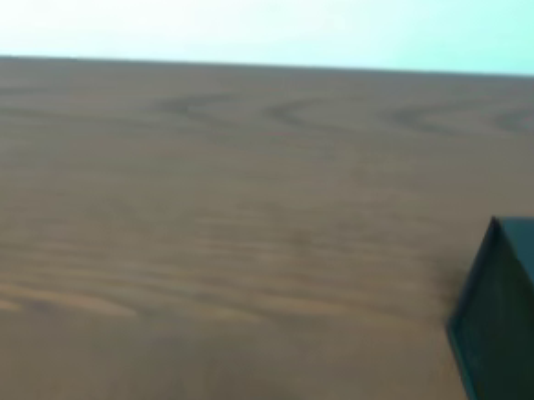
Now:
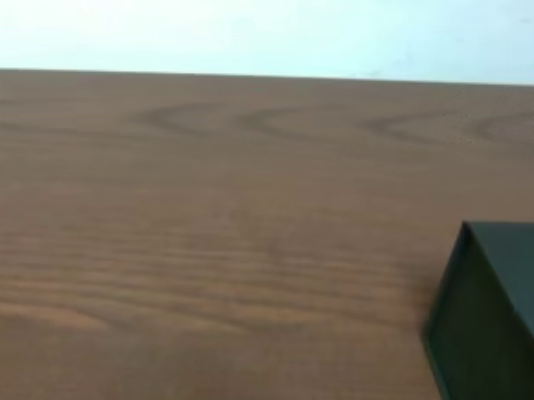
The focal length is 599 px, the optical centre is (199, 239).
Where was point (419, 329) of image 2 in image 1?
[444, 322]
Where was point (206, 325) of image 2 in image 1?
[230, 315]
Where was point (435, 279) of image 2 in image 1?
[461, 274]
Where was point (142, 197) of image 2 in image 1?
[167, 186]
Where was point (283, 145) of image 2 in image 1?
[308, 137]
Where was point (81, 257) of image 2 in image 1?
[108, 245]
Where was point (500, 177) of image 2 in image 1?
[528, 171]
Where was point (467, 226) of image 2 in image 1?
[496, 221]
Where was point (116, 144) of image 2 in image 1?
[142, 133]
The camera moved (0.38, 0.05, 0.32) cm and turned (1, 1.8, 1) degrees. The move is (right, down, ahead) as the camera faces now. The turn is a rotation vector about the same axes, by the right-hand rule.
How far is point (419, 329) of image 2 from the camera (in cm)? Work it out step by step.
Match in image 1: (444, 322)
Lens distortion: small
Corrected for the turn = (444, 322) rotated by (-1, -1.8, -1) degrees = (424, 328)
Disparity in x = 424 - 419 = 5 px, too small to triangulate
Depth ~ 33.5 cm
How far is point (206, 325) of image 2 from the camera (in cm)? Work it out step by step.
Match in image 1: (230, 315)
Lens distortion: small
Corrected for the turn = (230, 315) rotated by (-1, -1.8, -1) degrees = (213, 325)
Disparity in x = 213 - 206 = 7 px, too small to triangulate
Depth ~ 33.2 cm
